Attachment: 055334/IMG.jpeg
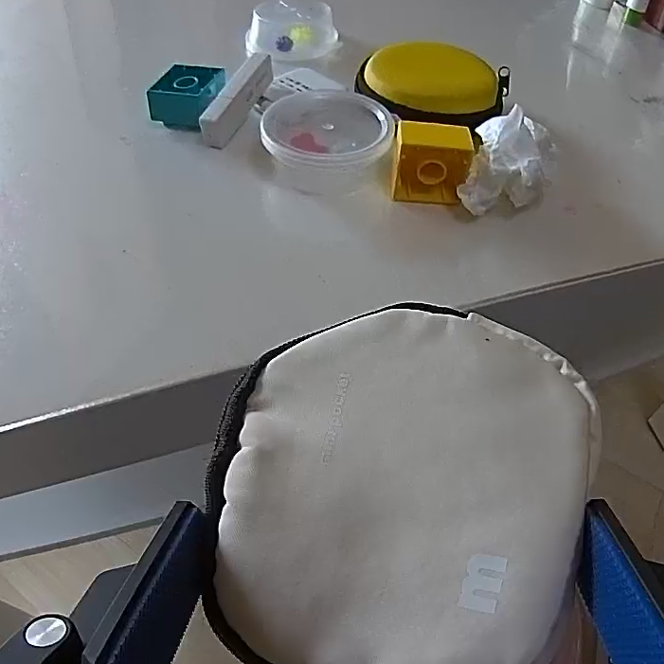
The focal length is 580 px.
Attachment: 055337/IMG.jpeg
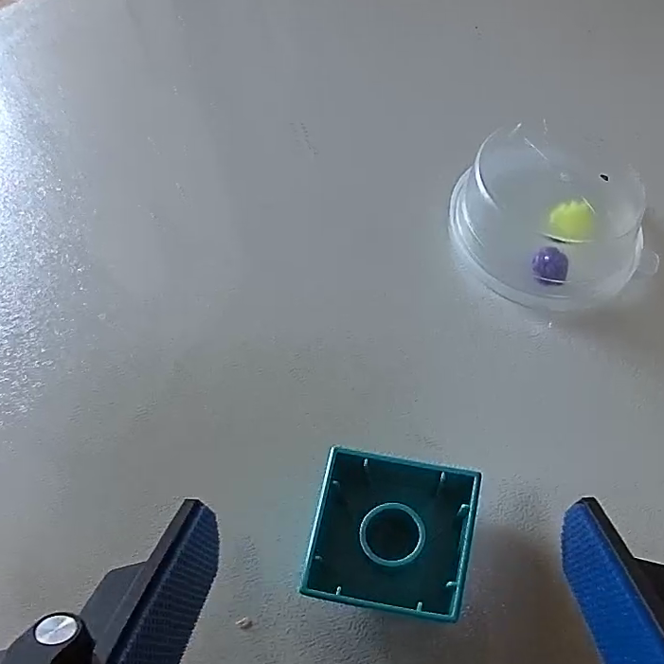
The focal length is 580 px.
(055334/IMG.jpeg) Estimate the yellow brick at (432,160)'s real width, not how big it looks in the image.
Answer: Roughly 3.4 centimeters
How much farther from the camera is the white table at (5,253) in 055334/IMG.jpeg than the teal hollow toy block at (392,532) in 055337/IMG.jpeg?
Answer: 9.9 centimeters
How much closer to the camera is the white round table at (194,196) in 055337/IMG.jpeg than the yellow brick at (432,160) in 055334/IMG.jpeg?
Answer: 5.7 centimeters
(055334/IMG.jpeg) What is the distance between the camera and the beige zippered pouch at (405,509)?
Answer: Roughly 10.9 centimeters
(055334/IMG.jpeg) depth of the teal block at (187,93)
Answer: Roughly 25.3 centimeters
